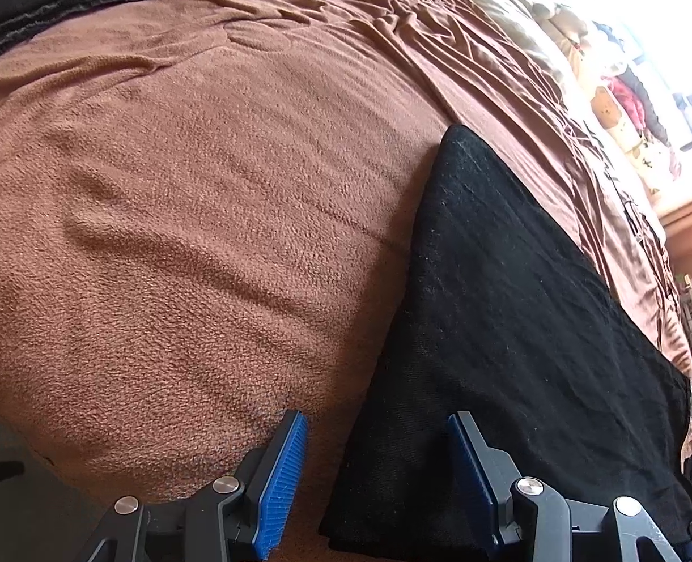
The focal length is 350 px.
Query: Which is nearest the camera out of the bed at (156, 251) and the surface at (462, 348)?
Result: bed at (156, 251)
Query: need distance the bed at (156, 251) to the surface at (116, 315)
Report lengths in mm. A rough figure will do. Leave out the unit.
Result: 27
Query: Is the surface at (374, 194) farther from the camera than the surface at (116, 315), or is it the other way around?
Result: surface at (374, 194)
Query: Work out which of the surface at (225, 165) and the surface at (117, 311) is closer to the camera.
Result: surface at (117, 311)
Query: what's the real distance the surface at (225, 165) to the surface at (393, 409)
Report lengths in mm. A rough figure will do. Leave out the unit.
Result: 124
